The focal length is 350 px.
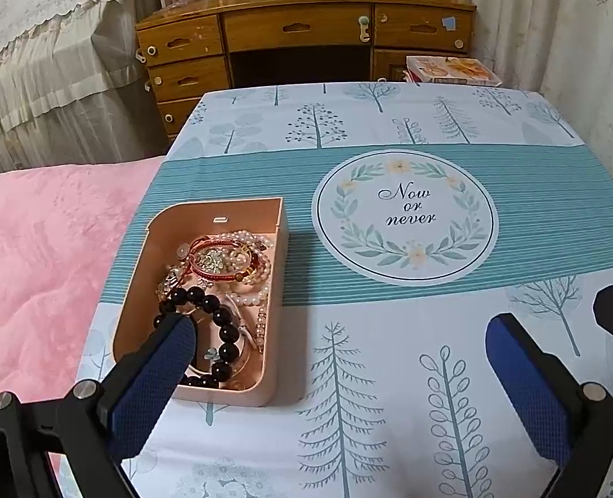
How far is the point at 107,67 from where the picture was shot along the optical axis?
3.236 ft

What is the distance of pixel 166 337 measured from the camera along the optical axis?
0.317 feet

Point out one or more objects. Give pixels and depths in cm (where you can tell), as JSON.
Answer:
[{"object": "peach-coloured tray", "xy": [277, 332]}, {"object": "jewelry", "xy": [220, 270], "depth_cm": 29.8}, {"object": "wooden desk", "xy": [305, 28], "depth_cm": 94.2}, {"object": "pink bedspread", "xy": [1, 265]}, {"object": "black bead bracelet", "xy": [226, 324]}, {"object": "small table", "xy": [451, 119], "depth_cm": 46.4}]

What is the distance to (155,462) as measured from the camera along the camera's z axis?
0.214 meters

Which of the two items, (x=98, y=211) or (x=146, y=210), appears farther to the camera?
(x=98, y=211)

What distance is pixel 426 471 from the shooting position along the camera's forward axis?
7.76 inches

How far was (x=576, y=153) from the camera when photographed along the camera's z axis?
39.4 cm

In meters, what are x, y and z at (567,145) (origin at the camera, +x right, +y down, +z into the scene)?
(0.403, -0.154, 0.408)

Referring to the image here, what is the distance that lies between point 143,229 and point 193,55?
933 millimetres

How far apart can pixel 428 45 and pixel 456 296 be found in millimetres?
994

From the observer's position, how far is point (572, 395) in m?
0.059

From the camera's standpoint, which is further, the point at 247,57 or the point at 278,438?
the point at 247,57

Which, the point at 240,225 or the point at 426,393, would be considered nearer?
the point at 426,393

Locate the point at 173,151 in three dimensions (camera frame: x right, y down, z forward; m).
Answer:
(-0.199, -0.140, 0.470)

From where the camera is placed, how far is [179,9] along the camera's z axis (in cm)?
97.8

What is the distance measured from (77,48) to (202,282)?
119.3 cm

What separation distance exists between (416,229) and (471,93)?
1.182 ft

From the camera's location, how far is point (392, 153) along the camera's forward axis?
417mm
